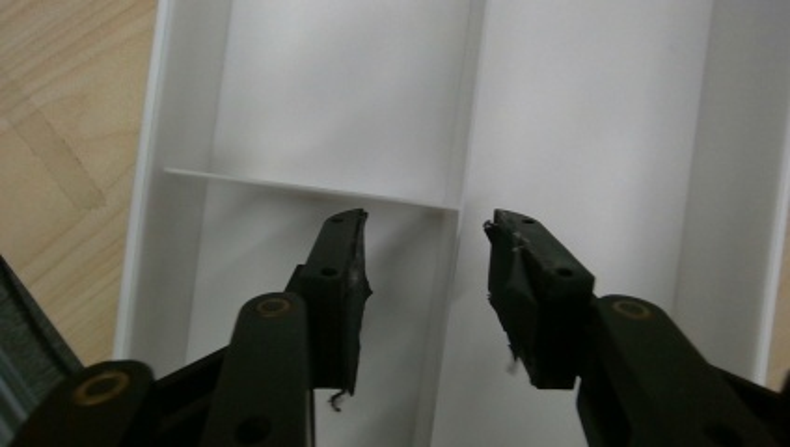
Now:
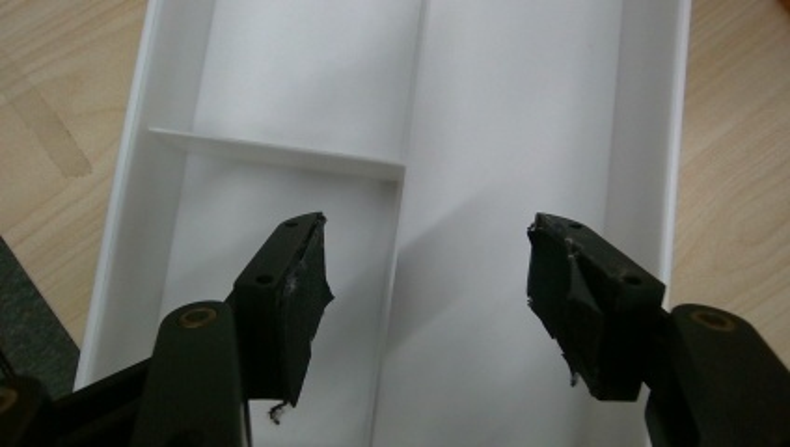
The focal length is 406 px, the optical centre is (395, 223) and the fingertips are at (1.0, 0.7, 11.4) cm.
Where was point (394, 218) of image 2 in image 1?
[444, 250]
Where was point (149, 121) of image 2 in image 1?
[164, 162]
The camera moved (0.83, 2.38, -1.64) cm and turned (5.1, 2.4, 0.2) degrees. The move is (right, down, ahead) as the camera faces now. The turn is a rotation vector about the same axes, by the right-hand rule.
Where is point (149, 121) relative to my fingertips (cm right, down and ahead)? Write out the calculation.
Match in image 1: (164, 162)
Lens distortion: small
Corrected for the turn = (164, 162) rotated by (-5.1, -2.4, -0.2) degrees = (143, 198)
Shift in y = 198 - 121 = 77 px
Pixels from centre = 198 - 223 = -25 px
Depth = (focal length × move down - pixels from centre × move ahead) / shift = (406 × 2.38 - (-25) × (-1.64)) / 77 = (966.28 - 41) / 77 = 925.28 / 77 = 12.0 cm
Right of the camera = (x - centre x) × depth / focal length = (149 - 395) × 12.0 / 406 = -7.3 cm
Down from the camera = (y - centre y) × depth / focal length = (121 - 223) × 12.0 / 406 = -3.0 cm
Offset = (right, down, depth) - fingertips = (-7.3, -3.0, 12.0) - (1.0, 0.7, 11.4) = (-8.3, -3.7, 0.6) cm
Would closing now pinch that exact spot? no
